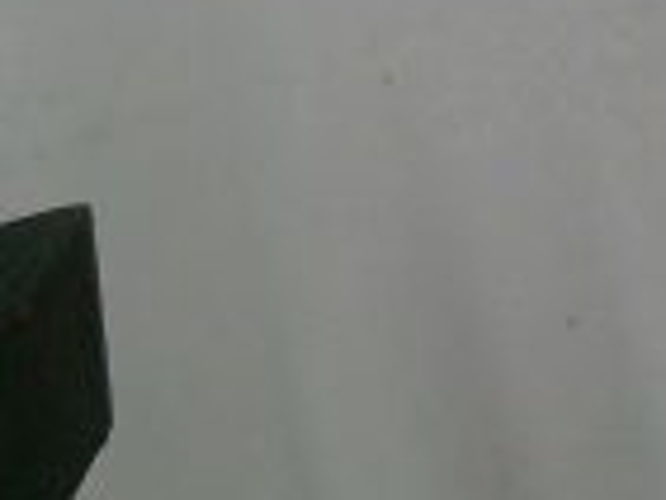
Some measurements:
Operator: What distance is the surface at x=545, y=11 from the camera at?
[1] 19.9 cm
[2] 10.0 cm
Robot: [1]
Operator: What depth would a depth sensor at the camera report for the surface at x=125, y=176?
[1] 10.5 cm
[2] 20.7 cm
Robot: [2]
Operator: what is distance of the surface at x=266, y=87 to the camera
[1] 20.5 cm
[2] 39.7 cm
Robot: [1]
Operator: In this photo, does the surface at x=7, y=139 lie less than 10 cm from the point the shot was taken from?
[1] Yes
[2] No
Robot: [2]
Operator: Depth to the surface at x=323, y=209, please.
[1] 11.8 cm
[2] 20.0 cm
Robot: [2]
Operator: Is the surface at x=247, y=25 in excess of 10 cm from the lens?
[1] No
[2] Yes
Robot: [2]
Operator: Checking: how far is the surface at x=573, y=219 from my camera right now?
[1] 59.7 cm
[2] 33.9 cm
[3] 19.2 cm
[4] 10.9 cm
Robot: [3]
